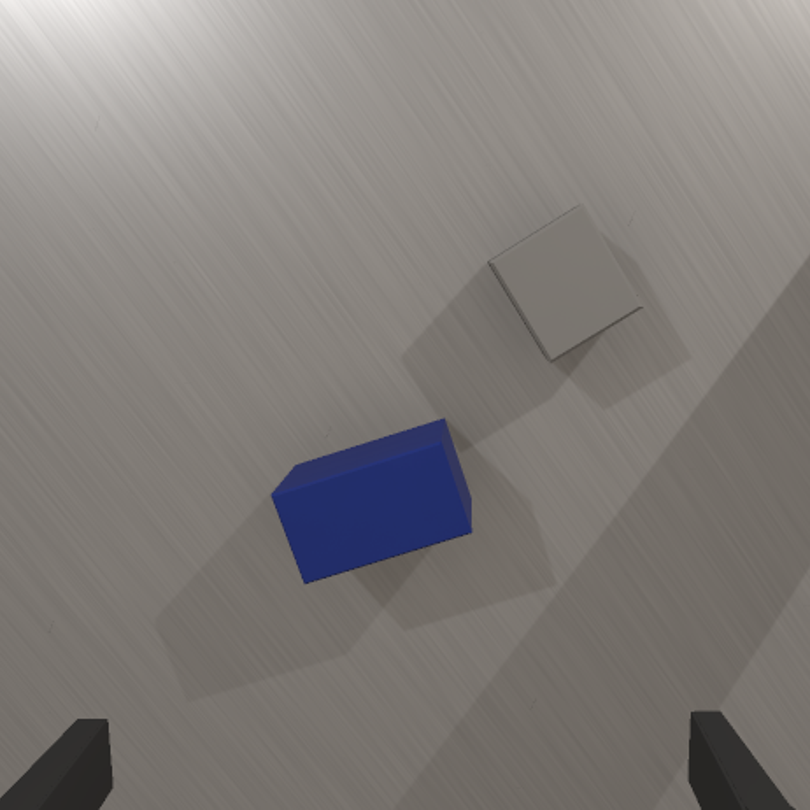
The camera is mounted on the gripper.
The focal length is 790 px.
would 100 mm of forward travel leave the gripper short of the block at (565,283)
yes
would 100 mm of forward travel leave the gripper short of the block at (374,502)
yes
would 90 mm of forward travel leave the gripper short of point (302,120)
yes
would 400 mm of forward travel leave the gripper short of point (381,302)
no
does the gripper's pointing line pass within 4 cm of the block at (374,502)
yes
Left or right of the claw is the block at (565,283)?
right
